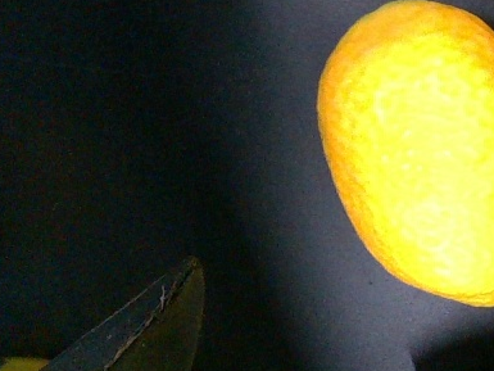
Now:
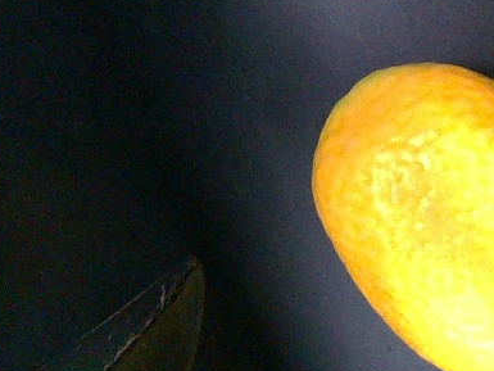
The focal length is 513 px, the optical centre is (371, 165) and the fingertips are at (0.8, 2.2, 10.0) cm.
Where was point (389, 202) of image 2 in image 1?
[383, 120]
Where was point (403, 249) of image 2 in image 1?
[389, 166]
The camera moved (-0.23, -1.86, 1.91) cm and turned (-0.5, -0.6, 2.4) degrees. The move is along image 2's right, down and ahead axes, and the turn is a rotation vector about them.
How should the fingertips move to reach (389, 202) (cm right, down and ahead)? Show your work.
Same point in image 1: (383, 120)
Lens distortion: small
With the camera's turn undone = (383, 120) rotated by (0.5, 0.6, -2.4) degrees = (386, 115)
Shift in y = 115 - 202 = -87 px
Pixels from centre = 115 - 165 = -50 px
Depth = (focal length · move down - pixels from centre · move ahead) / shift = (513 · (-1.86) - (-50) · 1.91) / (-87) = (-954.18 - (-95.5)) / (-87) = -858.68 / (-87) = 9.9 cm
Right of the camera = (x - centre x) · depth / focal length = (389 - 371) · 9.9 / 513 = 0.3 cm
Down from the camera = (y - centre y) · depth / focal length = (202 - 165) · 9.9 / 513 = 0.7 cm
Offset = (right, down, depth) - fingertips = (0.3, 0.7, 9.9) - (0.8, 2.2, 10.0) = (-0.5, -1.5, -0.1) cm
Between the fingers? maybe
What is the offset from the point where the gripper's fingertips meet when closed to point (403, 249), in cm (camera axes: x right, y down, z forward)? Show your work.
Same point in image 1: (389, 166)
Lens distortion: small
With the camera's turn undone = (389, 166) rotated by (0.5, 0.6, -2.4) degrees = (394, 161)
Shift in y = 161 - 249 = -88 px
Pixels from centre = 161 - 165 = -4 px
Depth = (focal length · move down - pixels from centre · move ahead) / shift = (513 · (-1.86) - (-4) · 1.91) / (-88) = (-954.18 - (-7.64)) / (-88) = -946.54 / (-88) = 10.8 cm
Right of the camera = (x - centre x) · depth / focal length = (403 - 371) · 10.8 / 513 = 0.7 cm
Down from the camera = (y - centre y) · depth / focal length = (249 - 165) · 10.8 / 513 = 1.8 cm
Offset = (right, down, depth) - fingertips = (0.7, 1.8, 10.8) - (0.8, 2.2, 10.0) = (-0.1, -0.4, 0.8) cm
Between the fingers? maybe
